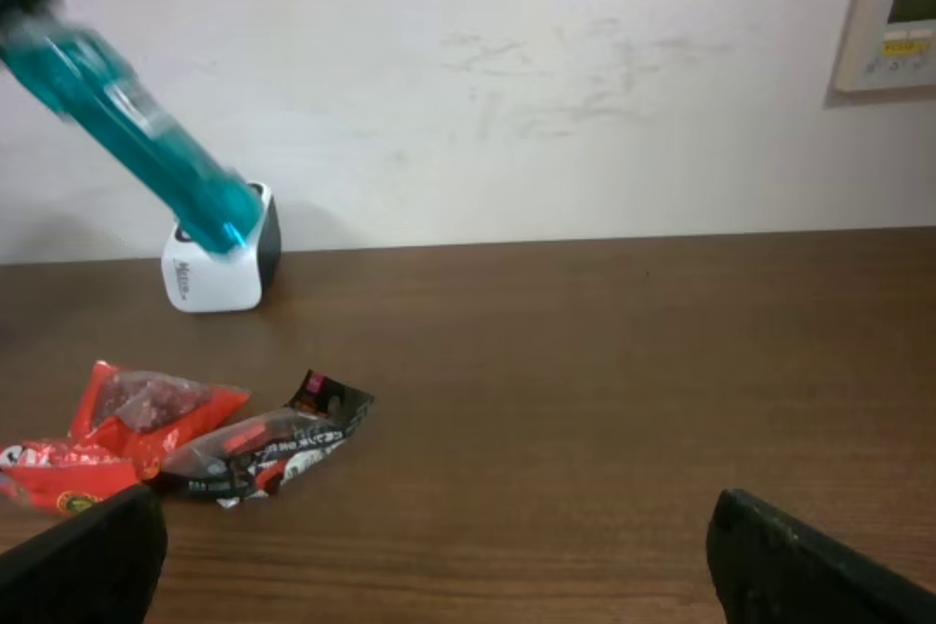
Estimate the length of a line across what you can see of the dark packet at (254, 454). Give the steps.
Physical span: about 11.6 cm
Edge pixels: (184, 496), (360, 392)
Apparent span = sqrt((360 - 184)^2 + (496 - 392)^2) = 204 px
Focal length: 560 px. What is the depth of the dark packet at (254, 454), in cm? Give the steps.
Depth = focal length * physical span / apparent span = 560 * 11.6 / 204 = 31.8 cm
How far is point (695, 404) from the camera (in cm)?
36.6
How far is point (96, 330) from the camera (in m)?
0.520
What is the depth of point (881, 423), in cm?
33.7
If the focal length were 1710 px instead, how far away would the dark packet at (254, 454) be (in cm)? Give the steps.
Depth = focal length * physical span / apparent span = 1710 * 11.6 / 204 = 97.2 cm
